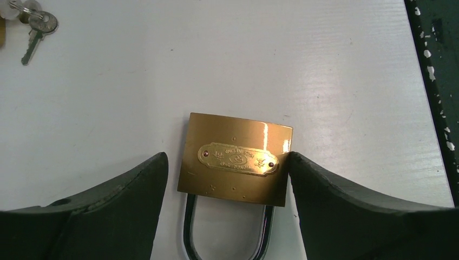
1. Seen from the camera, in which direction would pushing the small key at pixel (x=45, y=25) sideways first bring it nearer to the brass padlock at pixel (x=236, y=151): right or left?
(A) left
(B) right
(B)
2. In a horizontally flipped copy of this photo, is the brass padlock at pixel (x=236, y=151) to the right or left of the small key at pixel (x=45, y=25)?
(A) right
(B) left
(B)
